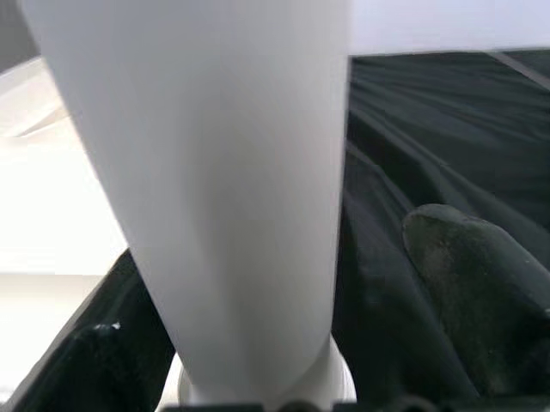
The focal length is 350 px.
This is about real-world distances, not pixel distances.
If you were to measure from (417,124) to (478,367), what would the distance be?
0.965 ft

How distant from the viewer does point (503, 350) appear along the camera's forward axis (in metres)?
0.061

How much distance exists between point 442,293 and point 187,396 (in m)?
0.058

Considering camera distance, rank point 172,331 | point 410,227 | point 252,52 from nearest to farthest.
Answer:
point 252,52 < point 172,331 < point 410,227

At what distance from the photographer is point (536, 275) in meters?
0.060

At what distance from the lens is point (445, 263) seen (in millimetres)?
75

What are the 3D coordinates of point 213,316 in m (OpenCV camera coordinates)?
(-0.011, 0.020, 0.061)

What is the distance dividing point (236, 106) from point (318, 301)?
40mm

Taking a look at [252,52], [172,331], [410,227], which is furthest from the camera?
[410,227]

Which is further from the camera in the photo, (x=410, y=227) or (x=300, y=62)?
(x=410, y=227)

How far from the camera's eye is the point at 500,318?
6.1 cm

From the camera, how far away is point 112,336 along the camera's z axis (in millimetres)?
58

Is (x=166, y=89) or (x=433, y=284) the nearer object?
(x=166, y=89)

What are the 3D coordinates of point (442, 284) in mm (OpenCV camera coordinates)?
(35, 18, 74)

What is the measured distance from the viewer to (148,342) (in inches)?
2.52

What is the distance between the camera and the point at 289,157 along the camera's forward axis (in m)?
0.054

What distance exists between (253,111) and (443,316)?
0.060 meters

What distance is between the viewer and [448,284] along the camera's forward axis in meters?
0.072

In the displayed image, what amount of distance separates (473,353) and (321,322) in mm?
29

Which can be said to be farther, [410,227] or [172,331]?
[410,227]

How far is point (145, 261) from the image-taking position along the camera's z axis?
6.1cm

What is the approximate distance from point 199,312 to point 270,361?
0.055ft

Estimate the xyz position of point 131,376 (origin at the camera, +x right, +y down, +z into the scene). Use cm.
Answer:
(-2.6, 3.1, 6.1)
